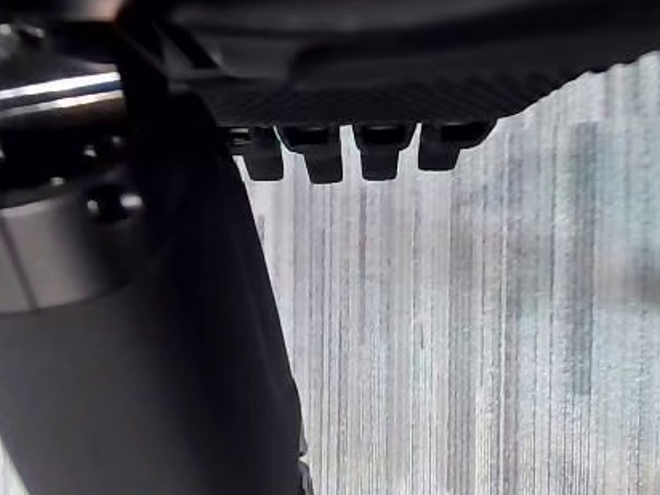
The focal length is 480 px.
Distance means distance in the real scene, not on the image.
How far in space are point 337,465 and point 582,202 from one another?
1.510 feet

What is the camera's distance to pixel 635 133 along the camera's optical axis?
20.26 inches

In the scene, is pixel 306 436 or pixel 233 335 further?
pixel 306 436

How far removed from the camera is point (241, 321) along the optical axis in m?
0.067

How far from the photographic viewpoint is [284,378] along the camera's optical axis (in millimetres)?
86

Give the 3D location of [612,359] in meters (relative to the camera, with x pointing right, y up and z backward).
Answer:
(0.308, -0.122, -0.523)

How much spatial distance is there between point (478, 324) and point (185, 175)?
57.0cm

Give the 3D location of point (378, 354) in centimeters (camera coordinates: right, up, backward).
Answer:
(6.5, -14.3, -63.8)

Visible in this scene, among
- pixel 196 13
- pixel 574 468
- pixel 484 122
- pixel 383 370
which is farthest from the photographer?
pixel 383 370

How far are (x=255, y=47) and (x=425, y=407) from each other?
0.611 m

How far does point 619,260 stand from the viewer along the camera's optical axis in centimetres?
52.0

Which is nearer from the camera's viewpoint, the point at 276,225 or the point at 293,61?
the point at 293,61

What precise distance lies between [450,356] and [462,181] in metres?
0.217

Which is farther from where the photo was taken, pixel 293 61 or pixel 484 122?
pixel 484 122

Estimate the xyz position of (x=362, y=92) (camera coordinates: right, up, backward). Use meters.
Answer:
(0.005, 0.023, -0.072)

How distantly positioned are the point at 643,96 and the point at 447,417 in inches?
16.71

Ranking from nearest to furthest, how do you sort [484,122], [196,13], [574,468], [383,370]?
[196,13], [484,122], [574,468], [383,370]

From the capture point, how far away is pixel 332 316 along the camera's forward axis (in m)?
0.669

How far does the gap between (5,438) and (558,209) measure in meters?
0.573

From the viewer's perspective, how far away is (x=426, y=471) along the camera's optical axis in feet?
2.000

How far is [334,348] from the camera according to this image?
66.7cm

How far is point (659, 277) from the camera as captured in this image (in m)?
0.504

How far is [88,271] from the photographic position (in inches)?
1.99
